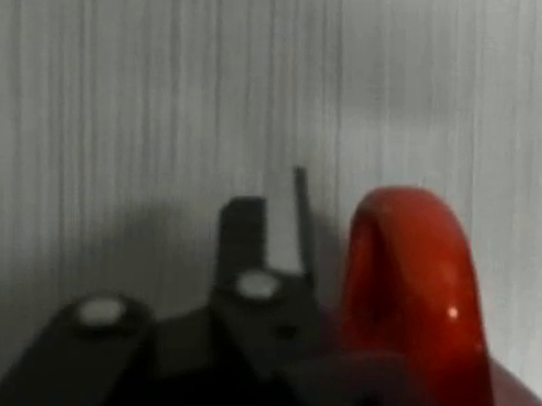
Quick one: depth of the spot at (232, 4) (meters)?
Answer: Roughly 0.197 meters
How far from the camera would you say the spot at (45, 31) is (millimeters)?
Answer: Roughly 195 millimeters
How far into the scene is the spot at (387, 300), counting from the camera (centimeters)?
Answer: Roughly 15.5 centimeters
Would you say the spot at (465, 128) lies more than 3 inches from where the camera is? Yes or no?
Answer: Yes
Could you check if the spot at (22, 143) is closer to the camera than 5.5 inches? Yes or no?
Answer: No
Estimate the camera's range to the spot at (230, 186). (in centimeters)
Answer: Roughly 20.2 centimeters
